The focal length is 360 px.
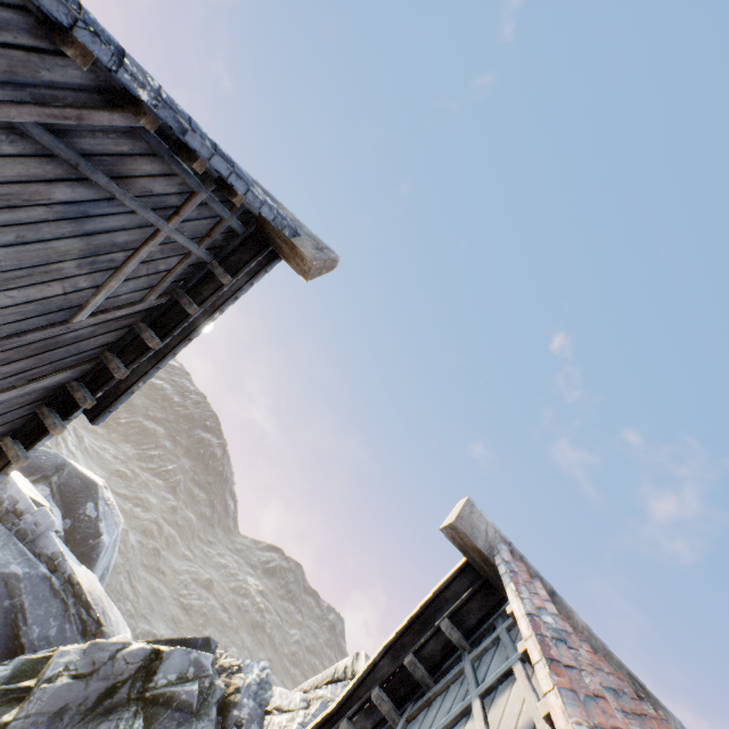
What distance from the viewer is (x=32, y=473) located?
61.5 ft

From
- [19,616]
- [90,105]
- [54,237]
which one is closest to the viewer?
[90,105]

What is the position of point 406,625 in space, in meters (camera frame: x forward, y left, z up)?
(3.27, -0.37, -2.34)

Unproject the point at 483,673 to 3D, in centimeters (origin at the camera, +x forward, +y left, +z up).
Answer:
(276, -90, -234)

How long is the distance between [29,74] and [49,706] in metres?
9.63

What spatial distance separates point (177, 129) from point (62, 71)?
573 millimetres

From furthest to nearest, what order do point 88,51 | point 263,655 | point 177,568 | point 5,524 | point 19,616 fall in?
point 263,655, point 177,568, point 5,524, point 19,616, point 88,51

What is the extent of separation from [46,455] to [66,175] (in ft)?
78.6

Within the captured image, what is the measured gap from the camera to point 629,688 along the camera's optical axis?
2.80 meters

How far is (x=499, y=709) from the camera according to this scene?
2371 millimetres

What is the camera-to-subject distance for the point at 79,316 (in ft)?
9.70

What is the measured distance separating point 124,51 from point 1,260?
155 centimetres

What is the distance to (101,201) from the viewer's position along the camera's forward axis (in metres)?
2.48

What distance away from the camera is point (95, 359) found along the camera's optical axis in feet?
11.3

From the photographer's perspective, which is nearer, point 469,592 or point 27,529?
point 469,592

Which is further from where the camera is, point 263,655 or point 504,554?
point 263,655

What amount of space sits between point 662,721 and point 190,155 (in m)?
5.41

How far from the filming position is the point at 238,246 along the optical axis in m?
3.63

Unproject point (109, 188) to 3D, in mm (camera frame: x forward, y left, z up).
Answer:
(2418, 1689, 1167)

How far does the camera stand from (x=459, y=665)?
9.81 ft

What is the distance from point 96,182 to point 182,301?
4.21 ft

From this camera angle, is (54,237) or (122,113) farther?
(54,237)

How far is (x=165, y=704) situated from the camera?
7188mm
